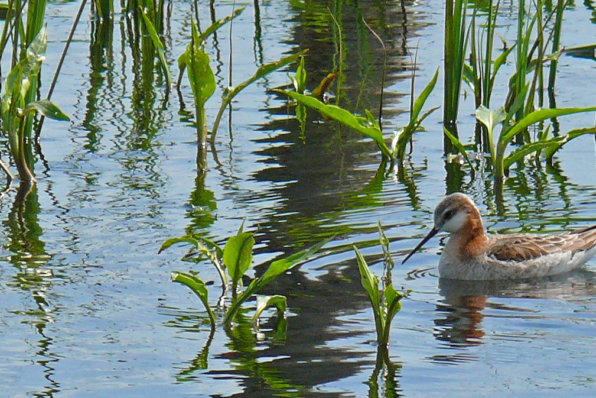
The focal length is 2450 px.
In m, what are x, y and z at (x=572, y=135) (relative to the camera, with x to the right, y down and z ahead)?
(2.01, -0.47, 17.91)

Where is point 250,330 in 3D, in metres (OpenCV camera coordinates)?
(-0.25, 0.69, 12.89)

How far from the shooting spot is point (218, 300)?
1384 cm

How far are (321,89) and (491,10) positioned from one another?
377cm

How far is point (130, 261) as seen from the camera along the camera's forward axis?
15.2m

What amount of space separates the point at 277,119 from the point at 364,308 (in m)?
8.12

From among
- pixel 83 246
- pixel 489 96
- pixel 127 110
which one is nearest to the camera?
pixel 83 246

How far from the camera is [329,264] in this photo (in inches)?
613

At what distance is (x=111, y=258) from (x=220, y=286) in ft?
4.00

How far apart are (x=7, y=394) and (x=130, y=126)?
998cm

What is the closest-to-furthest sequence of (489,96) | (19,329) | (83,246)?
(19,329) < (83,246) < (489,96)

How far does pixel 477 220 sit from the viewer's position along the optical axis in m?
16.6

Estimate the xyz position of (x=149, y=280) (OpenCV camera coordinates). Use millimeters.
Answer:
(-883, 482, 14576)

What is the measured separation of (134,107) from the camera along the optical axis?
72.7ft

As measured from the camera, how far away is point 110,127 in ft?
69.3

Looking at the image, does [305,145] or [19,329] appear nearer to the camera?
[19,329]

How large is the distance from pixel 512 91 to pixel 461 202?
2.62 meters

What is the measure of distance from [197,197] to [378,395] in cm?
670

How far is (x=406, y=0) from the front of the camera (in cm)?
2946

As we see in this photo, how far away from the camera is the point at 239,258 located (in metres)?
13.3

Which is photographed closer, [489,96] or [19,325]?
[19,325]

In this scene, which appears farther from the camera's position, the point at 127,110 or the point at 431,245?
the point at 127,110

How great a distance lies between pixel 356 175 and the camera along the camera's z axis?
18.8 metres
